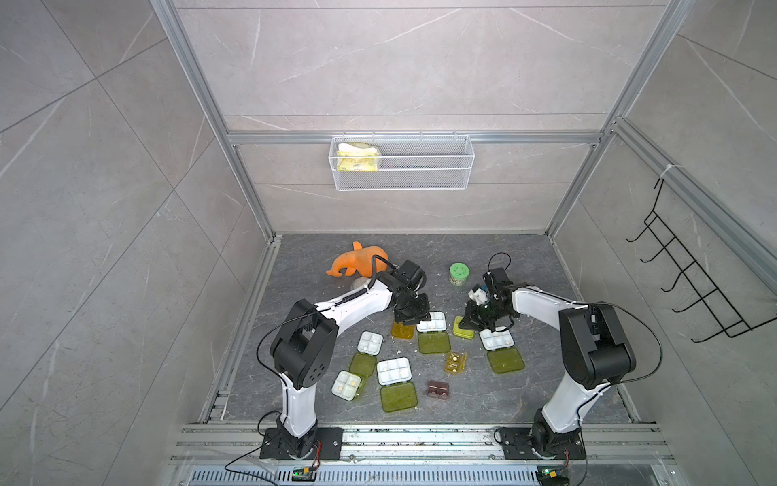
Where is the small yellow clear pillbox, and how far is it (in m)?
(455, 361), 0.884 m
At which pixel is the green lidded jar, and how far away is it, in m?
(458, 273), 1.043 m
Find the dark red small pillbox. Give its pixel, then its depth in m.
(437, 389), 0.837 m
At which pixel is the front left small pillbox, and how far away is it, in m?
(345, 384), 0.833 m
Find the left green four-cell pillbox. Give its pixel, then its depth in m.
(368, 345), 0.911 m
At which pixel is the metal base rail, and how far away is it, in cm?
(463, 455), 74.5 cm
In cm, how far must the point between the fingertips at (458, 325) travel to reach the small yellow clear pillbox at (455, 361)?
11.0
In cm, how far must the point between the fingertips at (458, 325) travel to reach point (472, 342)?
6.6
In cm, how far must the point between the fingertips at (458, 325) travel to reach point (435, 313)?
8.6
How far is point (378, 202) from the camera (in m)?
1.154
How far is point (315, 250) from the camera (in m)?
1.174
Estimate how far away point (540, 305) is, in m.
0.616
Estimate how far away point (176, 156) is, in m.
0.743
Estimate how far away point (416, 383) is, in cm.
85.0
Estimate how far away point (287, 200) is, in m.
1.141
